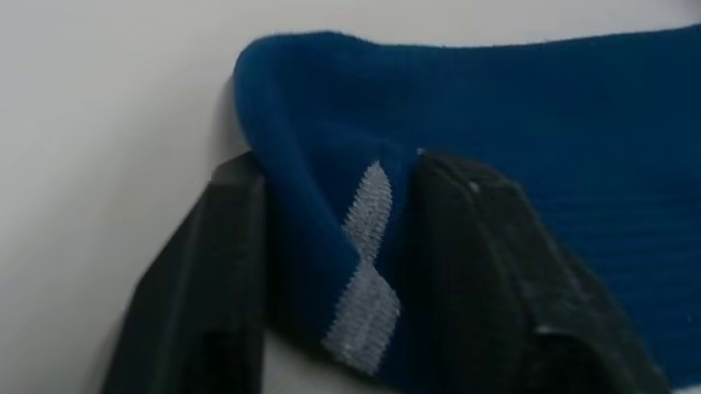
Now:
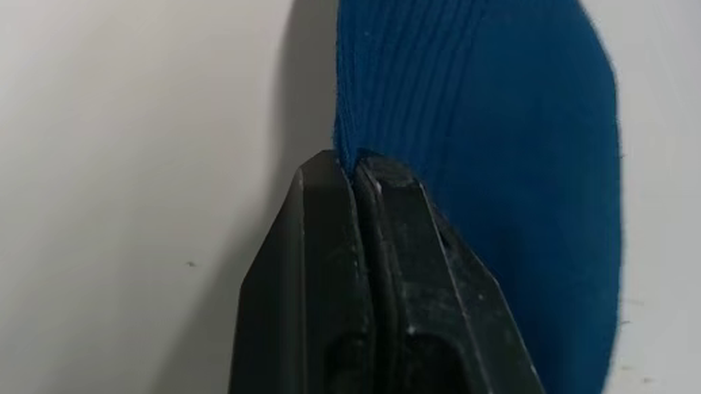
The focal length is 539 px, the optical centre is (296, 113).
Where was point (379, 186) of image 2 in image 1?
on the gripper
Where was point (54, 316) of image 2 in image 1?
out of view
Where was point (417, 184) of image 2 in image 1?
on the gripper
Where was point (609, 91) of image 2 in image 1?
out of view
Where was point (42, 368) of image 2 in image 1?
out of view
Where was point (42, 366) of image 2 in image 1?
out of view
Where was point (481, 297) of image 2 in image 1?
on the gripper
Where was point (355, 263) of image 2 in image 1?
on the gripper
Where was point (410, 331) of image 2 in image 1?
on the gripper
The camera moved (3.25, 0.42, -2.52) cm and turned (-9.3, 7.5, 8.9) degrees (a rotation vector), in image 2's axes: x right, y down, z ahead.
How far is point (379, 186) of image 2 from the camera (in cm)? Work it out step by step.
Match in image 1: it moves with the camera, so can't triangulate
Depth: about 7.4 cm
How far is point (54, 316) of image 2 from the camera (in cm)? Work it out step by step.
Match in image 1: out of view, so can't triangulate
Depth: about 10.3 cm
